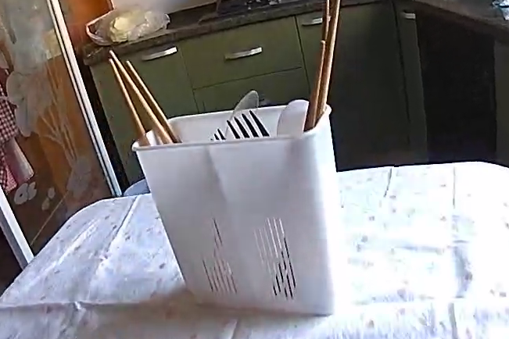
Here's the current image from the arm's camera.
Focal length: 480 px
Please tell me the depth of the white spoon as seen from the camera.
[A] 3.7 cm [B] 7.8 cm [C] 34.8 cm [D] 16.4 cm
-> [C]
